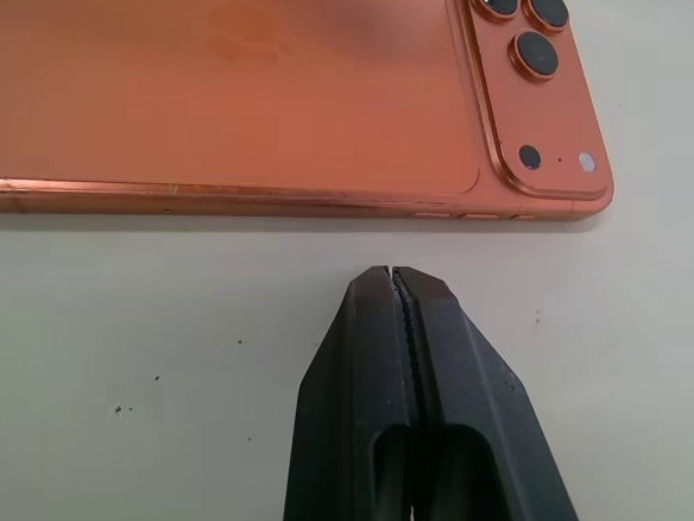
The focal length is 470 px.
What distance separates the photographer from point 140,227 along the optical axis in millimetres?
93

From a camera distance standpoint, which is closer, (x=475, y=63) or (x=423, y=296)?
(x=423, y=296)

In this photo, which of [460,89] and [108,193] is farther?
[460,89]

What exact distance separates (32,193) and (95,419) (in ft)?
0.14

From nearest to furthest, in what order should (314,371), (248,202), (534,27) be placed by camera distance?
(314,371) → (248,202) → (534,27)

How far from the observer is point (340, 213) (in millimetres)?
105

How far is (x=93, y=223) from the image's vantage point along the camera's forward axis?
91 millimetres

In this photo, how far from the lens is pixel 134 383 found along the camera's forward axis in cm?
8.8

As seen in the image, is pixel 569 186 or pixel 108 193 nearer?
pixel 108 193

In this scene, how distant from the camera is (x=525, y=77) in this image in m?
0.13

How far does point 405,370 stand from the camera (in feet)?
0.21

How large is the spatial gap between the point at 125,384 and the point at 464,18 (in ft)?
0.42

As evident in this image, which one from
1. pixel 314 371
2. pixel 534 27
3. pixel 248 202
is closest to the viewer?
pixel 314 371

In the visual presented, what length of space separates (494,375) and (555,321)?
0.216 feet

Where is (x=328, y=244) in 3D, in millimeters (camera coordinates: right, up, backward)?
(-4, 4, -103)

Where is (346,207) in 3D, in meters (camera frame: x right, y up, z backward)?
(0.000, 0.012, -0.104)

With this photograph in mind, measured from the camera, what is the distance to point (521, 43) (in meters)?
0.13

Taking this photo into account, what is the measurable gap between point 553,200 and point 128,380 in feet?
0.36

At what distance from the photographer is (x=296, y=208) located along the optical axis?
10.1cm

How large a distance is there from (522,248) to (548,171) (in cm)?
2.2

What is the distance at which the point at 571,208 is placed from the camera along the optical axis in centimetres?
12.6

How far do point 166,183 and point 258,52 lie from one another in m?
0.04

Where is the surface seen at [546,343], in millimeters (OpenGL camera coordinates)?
(50, -21, -118)
